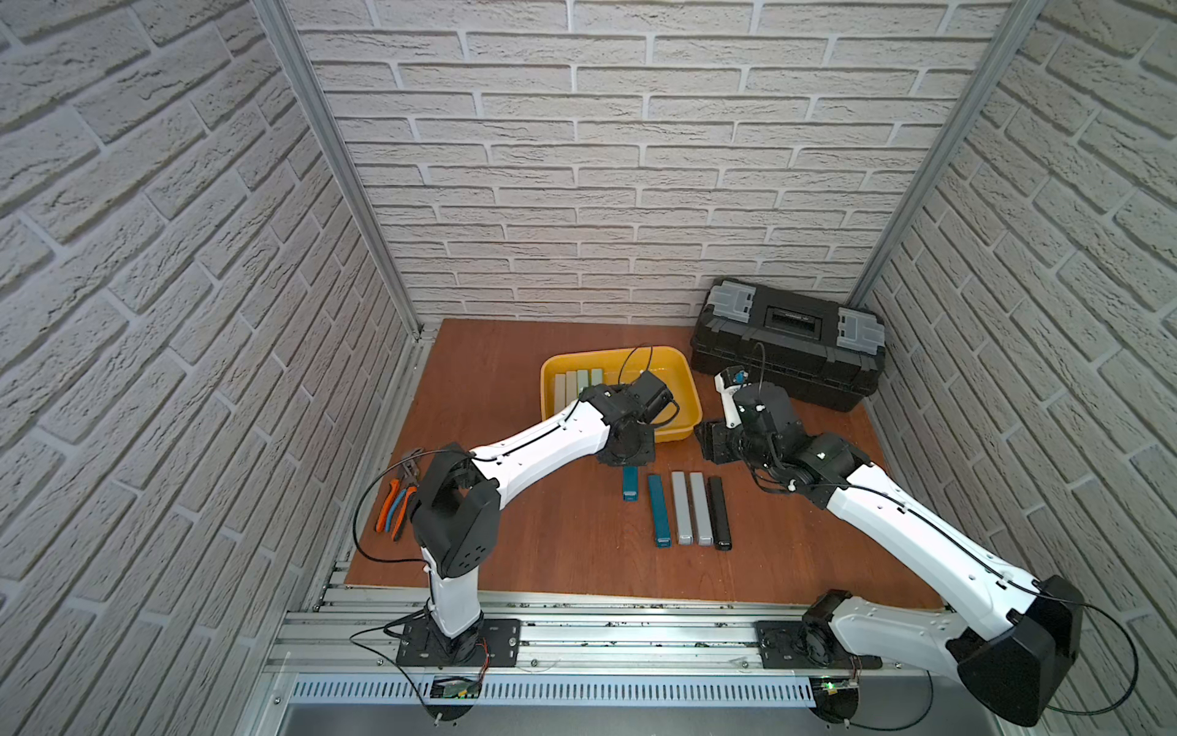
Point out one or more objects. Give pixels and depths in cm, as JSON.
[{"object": "white vent grille", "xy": [776, 692], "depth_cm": 71.9}, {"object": "black plastic toolbox", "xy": [815, 351], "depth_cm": 96.4}, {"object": "aluminium front mounting rail", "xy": [350, 636], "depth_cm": 65.8}, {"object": "black bar", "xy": [722, 537], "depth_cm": 85.8}, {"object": "orange handled pliers", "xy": [395, 485], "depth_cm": 91.9}]
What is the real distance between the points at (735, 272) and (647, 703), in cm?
93.0
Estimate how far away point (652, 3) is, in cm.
71.1
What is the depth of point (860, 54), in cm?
76.5
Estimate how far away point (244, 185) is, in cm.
66.9
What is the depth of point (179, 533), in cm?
57.5
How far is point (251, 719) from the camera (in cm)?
69.9
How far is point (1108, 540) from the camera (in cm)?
59.4
